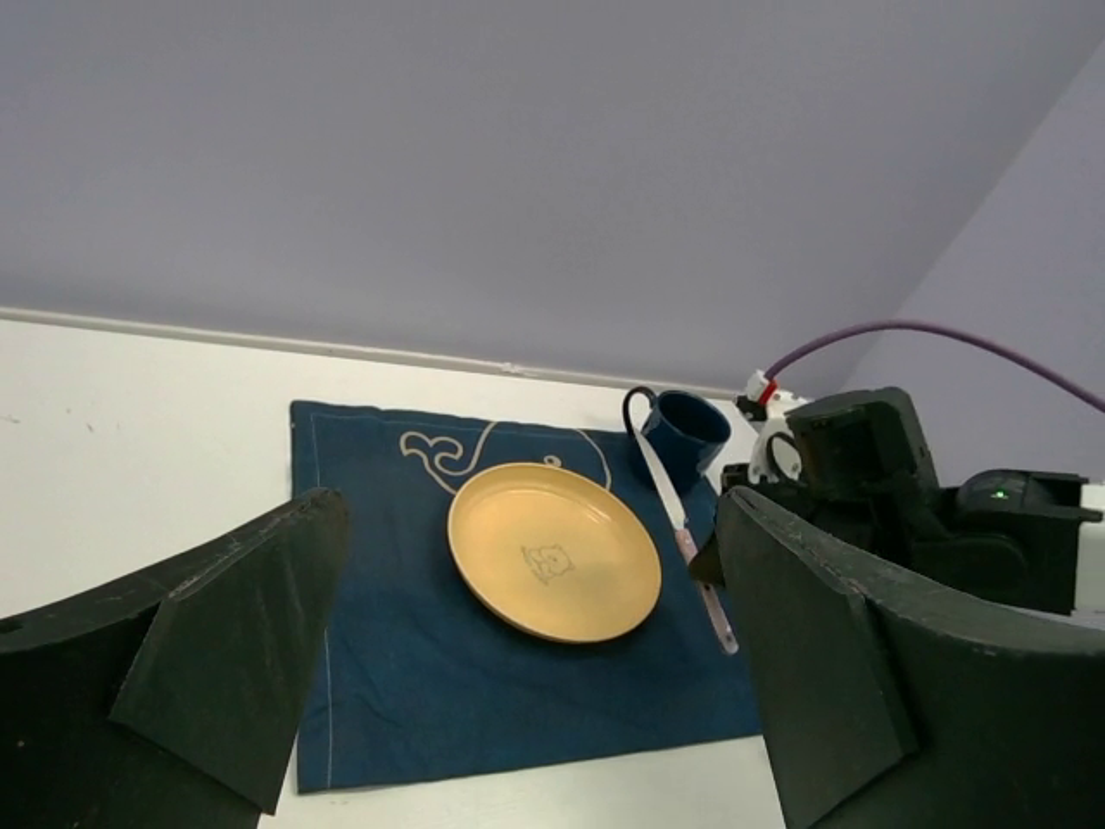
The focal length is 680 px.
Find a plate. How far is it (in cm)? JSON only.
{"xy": [549, 551], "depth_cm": 61.7}
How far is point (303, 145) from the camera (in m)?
0.62
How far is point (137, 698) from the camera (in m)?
0.08
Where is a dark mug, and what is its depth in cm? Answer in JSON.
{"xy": [684, 427], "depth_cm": 77.0}
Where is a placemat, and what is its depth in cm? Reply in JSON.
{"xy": [432, 689], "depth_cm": 47.8}
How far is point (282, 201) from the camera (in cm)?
64.7
